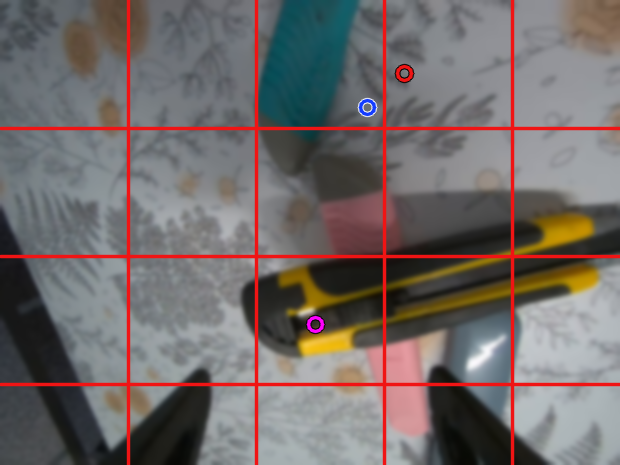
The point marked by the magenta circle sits 12cm from the camera.
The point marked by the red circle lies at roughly 11cm from the camera.
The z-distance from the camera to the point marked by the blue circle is 12cm.
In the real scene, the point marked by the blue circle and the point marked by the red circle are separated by 2cm, point to point.
